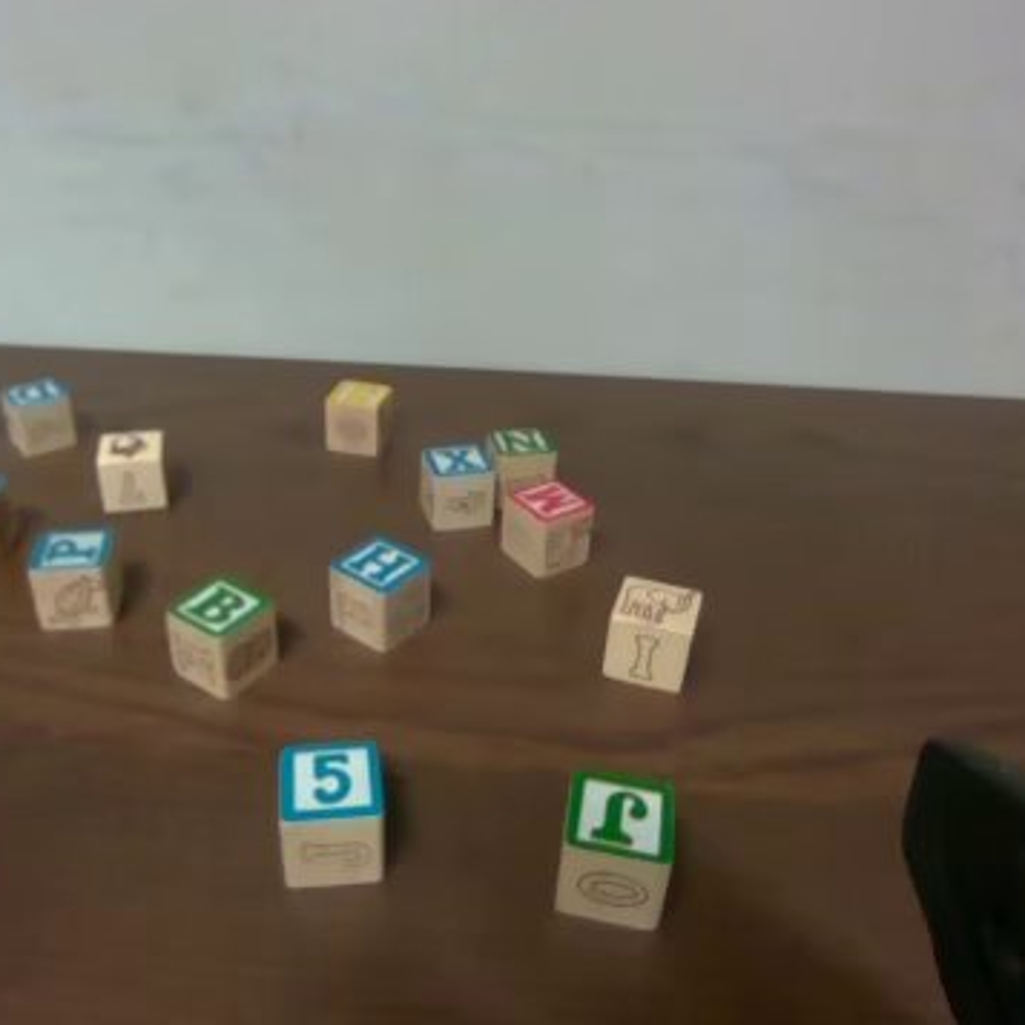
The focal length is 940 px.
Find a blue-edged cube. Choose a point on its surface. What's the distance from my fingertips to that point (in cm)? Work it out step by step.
Where the fingertips would meet: pixel (410, 845), depth ~ 9.5 cm
Blue-edged cube: pixel (73, 575), depth ~ 36.7 cm
Ahead = object depth - fingertip depth = 36.7 - 9.5 = 27.2 cm
Right of the fingertips ~ -13.4 cm
Down from the fingertips ~ -0.6 cm
Total distance = sqrt(ahead**2 + right**2 + down**2) = sqrt(27.2**2 + (-13.4)**2 + (-0.6)**2) = 30.3 cm
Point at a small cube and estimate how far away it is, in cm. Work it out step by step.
Location: (380, 569)
Edge pixels: (380, 538), (380, 650)
Span in pixels = 650 - 538 = 112 px
Physical span ~ 4.5 cm
Depth = focal length * physical span / span in pixels = 940 * 4.5 / 112 = 37.8 cm
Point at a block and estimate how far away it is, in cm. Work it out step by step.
Location: (328, 813)
Edge pixels: (331, 745), (331, 885)
Span in pixels = 885 - 745 = 140 px
Physical span ~ 4.1 cm
Depth = focal length * physical span / span in pixels = 940 * 4.1 / 140 = 27.5 cm
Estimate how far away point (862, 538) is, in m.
0.448
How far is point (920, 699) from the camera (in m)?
0.351
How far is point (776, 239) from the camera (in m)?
0.560
